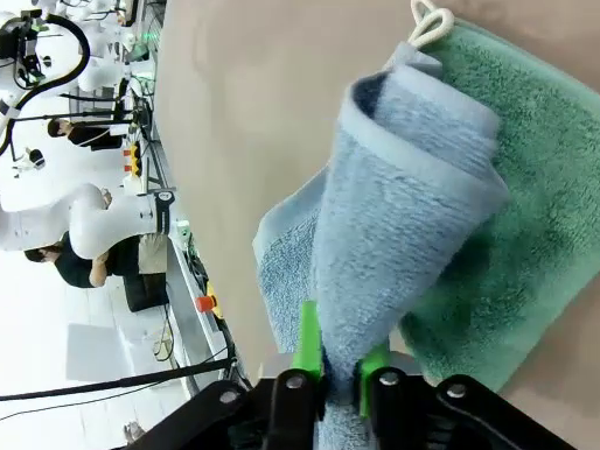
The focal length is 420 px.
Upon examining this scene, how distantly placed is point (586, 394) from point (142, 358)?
167.9 cm

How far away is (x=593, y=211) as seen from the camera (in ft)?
0.474

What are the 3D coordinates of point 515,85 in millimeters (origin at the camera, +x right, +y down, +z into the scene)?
(103, -67, 177)

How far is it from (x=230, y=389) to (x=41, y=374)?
10.027ft

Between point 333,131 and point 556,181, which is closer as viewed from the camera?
point 556,181

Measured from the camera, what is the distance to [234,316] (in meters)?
0.635

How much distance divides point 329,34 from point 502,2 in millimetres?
180

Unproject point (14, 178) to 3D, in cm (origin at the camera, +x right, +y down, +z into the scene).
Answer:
(-265.5, -41.9, 329.0)

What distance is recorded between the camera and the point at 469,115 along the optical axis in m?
0.112

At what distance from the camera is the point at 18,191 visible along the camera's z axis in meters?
3.323

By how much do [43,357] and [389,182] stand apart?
316.3cm

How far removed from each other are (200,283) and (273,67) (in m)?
0.915

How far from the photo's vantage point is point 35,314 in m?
2.762

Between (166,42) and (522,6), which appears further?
(166,42)

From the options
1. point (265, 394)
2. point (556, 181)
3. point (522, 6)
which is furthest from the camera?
point (522, 6)

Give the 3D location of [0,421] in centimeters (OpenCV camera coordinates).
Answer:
(-198.1, 127.8, 205.5)

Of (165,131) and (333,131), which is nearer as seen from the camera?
(333,131)

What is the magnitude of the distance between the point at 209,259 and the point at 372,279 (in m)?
0.635

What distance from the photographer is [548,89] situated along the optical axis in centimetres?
16.0

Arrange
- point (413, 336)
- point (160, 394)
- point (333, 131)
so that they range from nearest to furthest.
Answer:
point (413, 336) < point (333, 131) < point (160, 394)

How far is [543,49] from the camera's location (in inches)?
7.03

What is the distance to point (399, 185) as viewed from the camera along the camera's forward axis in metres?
0.112

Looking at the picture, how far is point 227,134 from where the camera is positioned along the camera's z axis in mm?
594
